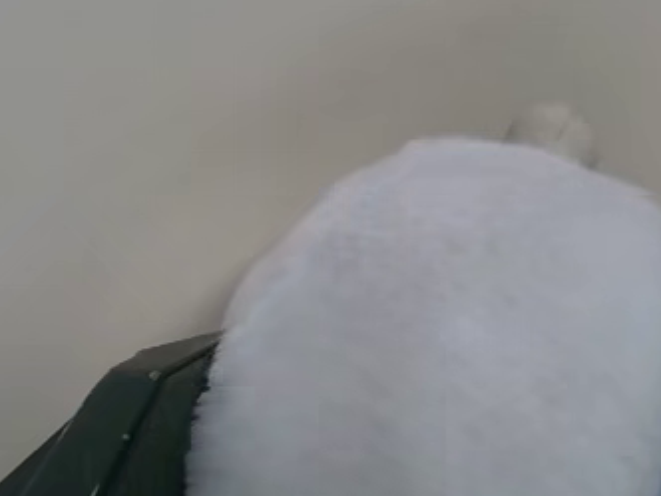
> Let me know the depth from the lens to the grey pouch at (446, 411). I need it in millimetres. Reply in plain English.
Estimated at 77 mm.
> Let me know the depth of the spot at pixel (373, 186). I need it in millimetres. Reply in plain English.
Somewhere near 98 mm.
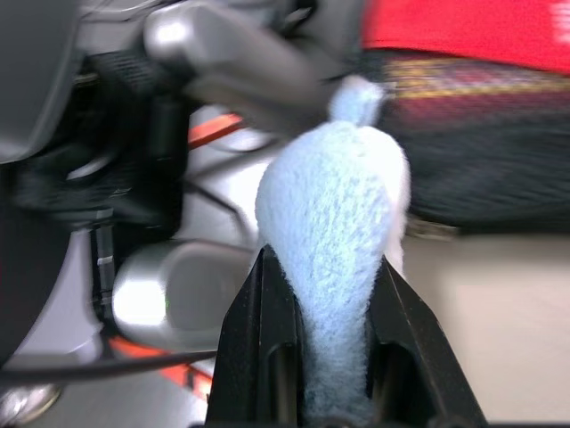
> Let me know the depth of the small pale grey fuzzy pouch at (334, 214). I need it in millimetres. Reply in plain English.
Estimated at 68 mm.
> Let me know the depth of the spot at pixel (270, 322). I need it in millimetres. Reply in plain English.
Somewhere near 63 mm.
